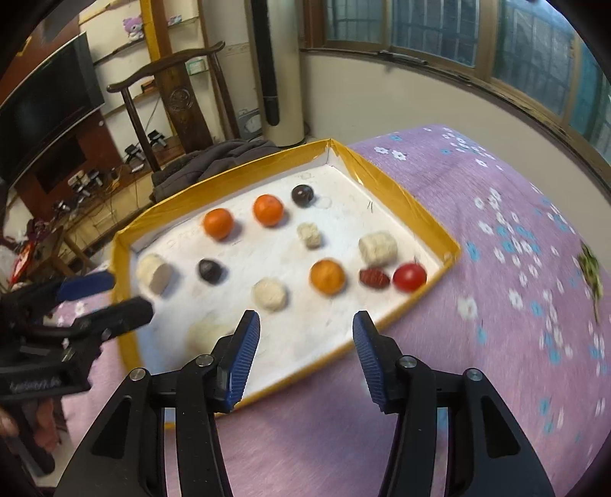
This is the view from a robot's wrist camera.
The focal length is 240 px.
what is distance of pixel (308, 221) to the camera
(in centimetres) Round it. Format: JSON
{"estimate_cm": 26}
If you stretched a string from pixel (177, 196) straight to pixel (449, 221), how long would it be? (in centimetres) Round it. Format: JSON
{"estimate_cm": 34}
Estimate how far from the lens pixel (220, 397) is. (in centimetres) Round it. Format: JSON
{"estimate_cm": 6}
closer to camera: pixel (372, 77) or pixel (304, 262)? Format: JSON
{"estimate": "pixel (304, 262)"}
